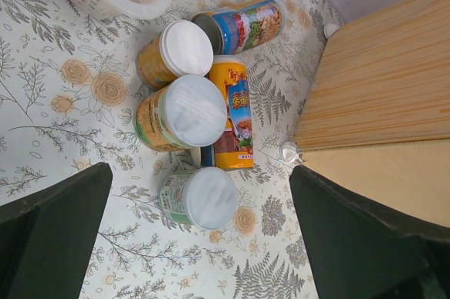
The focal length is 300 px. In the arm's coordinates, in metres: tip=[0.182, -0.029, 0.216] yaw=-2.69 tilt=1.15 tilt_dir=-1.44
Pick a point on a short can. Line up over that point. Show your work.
Short can: pixel (198, 198)
Spot straight below the gripper: (86, 180)
Gap right in the image ≈ 0.097 m
Gap up in the image ≈ -0.018 m
Image right, in the arm's axes = (cos(yaw), sin(yaw)) = (cos(-2.69), sin(-2.69)) = (-0.900, -0.436)
Image up, in the arm's axes = (-sin(yaw), cos(yaw)) = (0.436, -0.900)
Move = gap right · image right + gap up · image up = 0.097 · (-0.900, -0.436) + (-0.018) · (0.436, -0.900) = (-0.095, -0.026) m
New position = tip + move = (0.182, -0.029) + (-0.095, -0.026) = (0.087, -0.055) m
Distance to move = √((-0.095)² + (-0.026)²) = 0.098 m
Lined up to begin with (within 0.02 m)? 0.098 ≥ 0.02, so no
